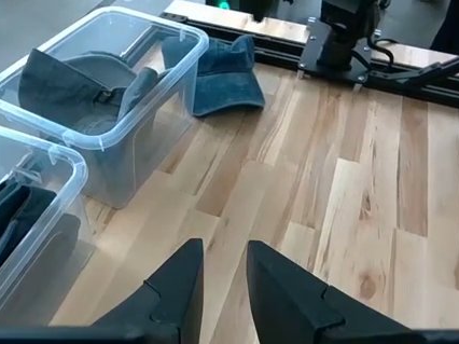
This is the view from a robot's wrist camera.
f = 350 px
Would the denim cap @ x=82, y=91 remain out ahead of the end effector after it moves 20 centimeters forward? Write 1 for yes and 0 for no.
1

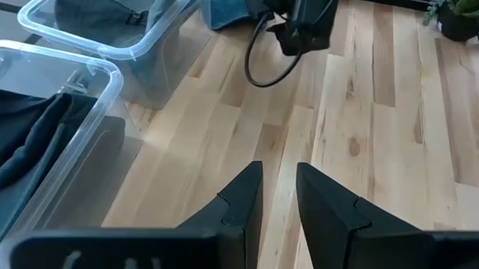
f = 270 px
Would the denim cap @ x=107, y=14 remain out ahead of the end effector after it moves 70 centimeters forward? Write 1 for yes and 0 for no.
0

